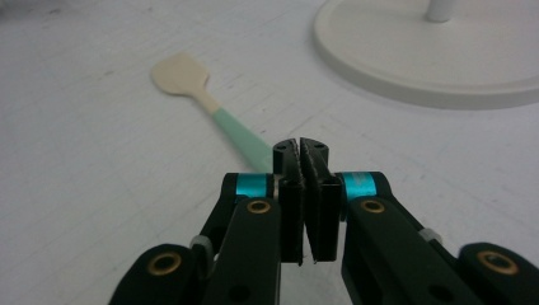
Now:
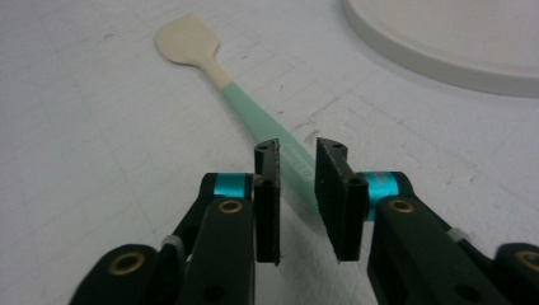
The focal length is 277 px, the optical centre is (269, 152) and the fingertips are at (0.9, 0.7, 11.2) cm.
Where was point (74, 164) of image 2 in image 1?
[82, 184]
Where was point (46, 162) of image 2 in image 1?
[56, 183]
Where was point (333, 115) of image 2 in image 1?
[308, 131]
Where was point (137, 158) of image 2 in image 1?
[140, 176]
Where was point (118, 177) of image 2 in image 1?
[124, 192]
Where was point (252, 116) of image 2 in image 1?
[239, 135]
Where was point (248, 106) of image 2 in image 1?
[235, 127]
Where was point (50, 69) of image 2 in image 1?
[56, 104]
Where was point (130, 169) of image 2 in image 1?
[133, 185]
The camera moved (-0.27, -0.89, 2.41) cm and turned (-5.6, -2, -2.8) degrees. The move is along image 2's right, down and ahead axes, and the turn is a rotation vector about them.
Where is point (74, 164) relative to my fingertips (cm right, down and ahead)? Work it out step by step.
Same point in image 1: (82, 184)
Lens distortion: small
With the camera's turn undone = (82, 184) rotated by (5.6, 2, 2.8) degrees = (96, 148)
Parallax in x = 96 − 74 = 22 px
Pixels from centre = 96 − 269 = -173 px
Depth = (focal length × move right − pixels from centre × move ahead) / parallax = (277 × (-0.27) − (-173) × 2.41) / 22 = (-74.79 − (-416.93)) / 22 = 342.14 / 22 = 15.6 cm
Right of the camera = (x − centre x) × depth / focal length = (74 − 269) × 15.6 / 277 = -11.0 cm
Down from the camera = (y − centre y) × depth / focal length = (164 − 152) × 15.6 / 277 = 0.7 cm
From the fingertips = (right, down, depth) − fingertips = (-11.0, 0.7, 15.6) − (0.9, 0.7, 11.2) = (-11.9, 0.0, 4.4) cm
Between the fingers? no
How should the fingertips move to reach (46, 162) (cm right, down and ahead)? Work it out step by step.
Same point in image 1: (56, 183)
Lens distortion: small
With the camera's turn undone = (56, 183) rotated by (5.6, 2, 2.8) degrees = (71, 145)
Parallax in x = 71 − 46 = 25 px
Pixels from centre = 71 − 269 = -198 px
Depth = (focal length × move right − pixels from centre × move ahead) / parallax = (277 × (-0.27) − (-198) × 2.41) / 25 = (-74.79 − (-477.18)) / 25 = 402.39 / 25 = 16.1 cm
Right of the camera = (x − centre x) × depth / focal length = (46 − 269) × 16.1 / 277 = -13.0 cm
Down from the camera = (y − centre y) × depth / focal length = (162 − 152) × 16.1 / 277 = 0.6 cm
From the fingertips = (right, down, depth) − fingertips = (-13.0, 0.6, 16.1) − (0.9, 0.7, 11.2) = (-13.9, -0.1, 4.9) cm
Between the fingers? no
